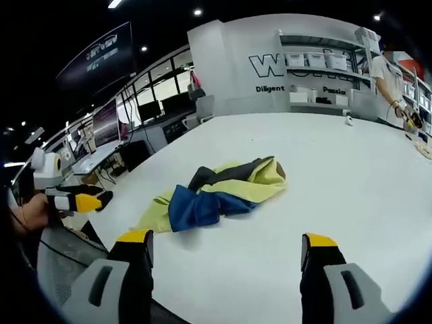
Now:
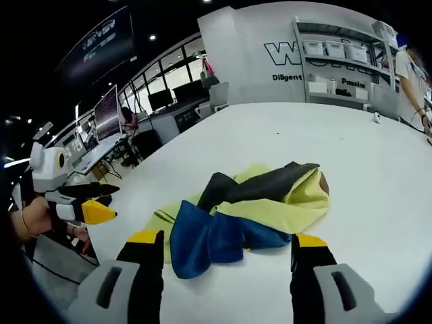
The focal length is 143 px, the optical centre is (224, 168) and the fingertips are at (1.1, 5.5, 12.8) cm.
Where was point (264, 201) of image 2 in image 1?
[233, 180]
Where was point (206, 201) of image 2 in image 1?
[194, 184]
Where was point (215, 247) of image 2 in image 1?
[200, 214]
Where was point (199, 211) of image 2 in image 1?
[189, 191]
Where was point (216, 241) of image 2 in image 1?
[200, 210]
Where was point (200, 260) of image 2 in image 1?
[190, 221]
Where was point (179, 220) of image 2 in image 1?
[175, 197]
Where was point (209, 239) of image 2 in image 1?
[196, 209]
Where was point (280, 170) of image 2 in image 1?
[248, 164]
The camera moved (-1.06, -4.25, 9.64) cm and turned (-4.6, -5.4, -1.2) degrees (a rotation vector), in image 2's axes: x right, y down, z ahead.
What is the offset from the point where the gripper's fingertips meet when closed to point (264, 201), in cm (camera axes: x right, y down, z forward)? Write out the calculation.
Same point in image 1: (233, 180)
Lens distortion: small
Without the rotation = (233, 180) rotated by (4.6, 5.4, 1.2) degrees = (246, 169)
Parallax in y = 169 - 201 = -32 px
Pixels from centre = 169 - 168 = 1 px
Depth = (focal length * move down - pixels from centre * move ahead) / parallax = (143 * (-4.25) - 1 * 9.64) / (-32) = (-607.75 - 9.64) / (-32) = -617.39 / (-32) = 19.3 cm
Right of the camera: about 5.6 cm
Down from the camera: about 4.6 cm
Offset = (right, down, depth) - fingertips = (5.6, 4.6, 19.3) - (1.1, 5.5, 12.8) = (4.5, -0.9, 6.5) cm
Between the fingers? no
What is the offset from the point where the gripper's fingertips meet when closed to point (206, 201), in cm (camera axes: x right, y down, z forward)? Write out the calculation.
Same point in image 1: (194, 184)
Lens distortion: small
Without the rotation = (194, 184) rotated by (4.6, 5.4, 1.2) degrees = (208, 172)
Parallax in y = 172 - 201 = -29 px
Pixels from centre = 172 - 168 = 4 px
Depth = (focal length * move down - pixels from centre * move ahead) / parallax = (143 * (-4.25) - 4 * 9.64) / (-29) = (-607.75 - 38.56) / (-29) = -646.31 / (-29) = 22.3 cm
Right of the camera = (x - centre x) * depth / focal length = (206 - 224) * 22.3 / 143 = -2.8 cm
Down from the camera = (y - centre y) * depth / focal length = (201 - 168) * 22.3 / 143 = 5.1 cm
Offset = (right, down, depth) - fingertips = (-2.8, 5.1, 22.3) - (1.1, 5.5, 12.8) = (-3.9, -0.4, 9.5) cm
Between the fingers? no
